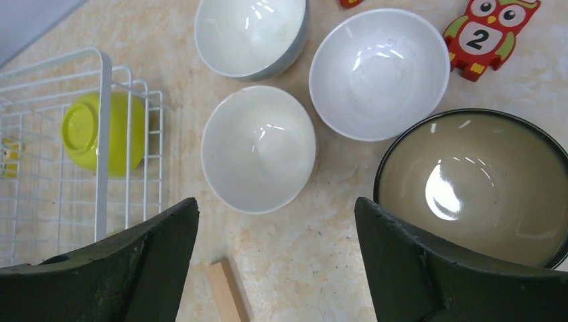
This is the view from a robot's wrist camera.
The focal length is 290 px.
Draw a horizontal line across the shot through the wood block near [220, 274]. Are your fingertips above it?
Yes.

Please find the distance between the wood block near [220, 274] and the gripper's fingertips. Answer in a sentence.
The separation between the fingertips and the wood block near [220, 274] measures 216 mm.

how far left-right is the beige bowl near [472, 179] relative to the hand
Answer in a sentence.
Laterally, the beige bowl lies away from the gripper tips by 169 mm right.

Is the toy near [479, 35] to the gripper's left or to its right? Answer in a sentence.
In this image, the toy near [479, 35] sits on the gripper's right.

